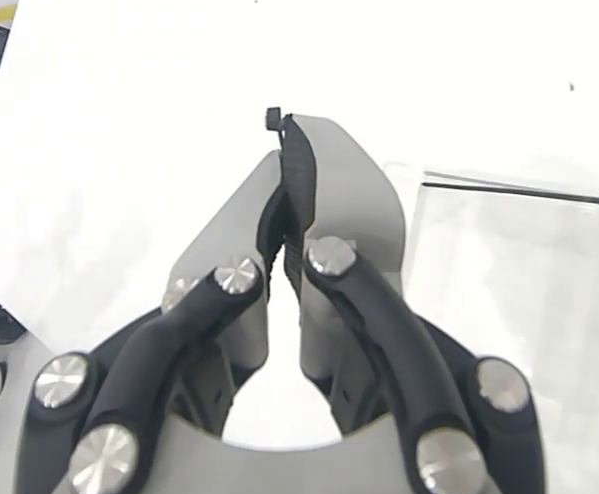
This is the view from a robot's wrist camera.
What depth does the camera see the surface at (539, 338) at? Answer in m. 0.214 m
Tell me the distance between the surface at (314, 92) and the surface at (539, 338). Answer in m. 0.193 m
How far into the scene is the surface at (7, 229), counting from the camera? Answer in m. 0.571 m
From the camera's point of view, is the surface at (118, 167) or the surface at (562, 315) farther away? the surface at (118, 167)
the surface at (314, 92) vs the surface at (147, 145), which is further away the surface at (147, 145)
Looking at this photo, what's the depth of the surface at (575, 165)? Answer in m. 0.204 m
